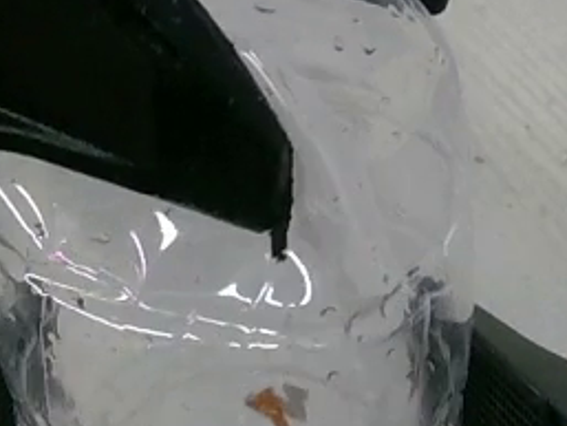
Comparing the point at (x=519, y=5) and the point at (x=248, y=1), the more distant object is the point at (x=519, y=5).
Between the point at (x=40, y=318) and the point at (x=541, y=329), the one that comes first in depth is the point at (x=40, y=318).
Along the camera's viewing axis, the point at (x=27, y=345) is 0.102 m out.
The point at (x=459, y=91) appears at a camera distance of 0.316 m.
